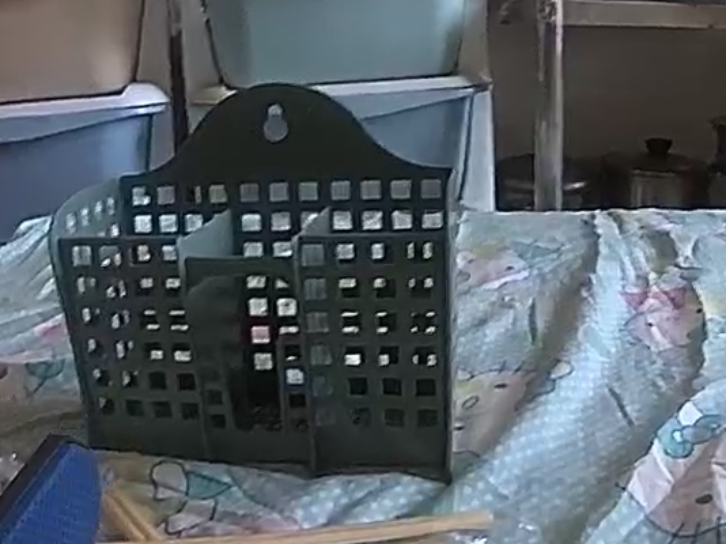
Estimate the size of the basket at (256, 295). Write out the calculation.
True size ≈ 17.7 cm
Opposite edges: (246, 464), (257, 86)
Size in the image = √((257 − 246)² + (464 − 86)²) = 378 px
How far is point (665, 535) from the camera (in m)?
0.293
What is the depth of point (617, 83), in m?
1.345
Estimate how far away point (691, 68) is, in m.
1.373
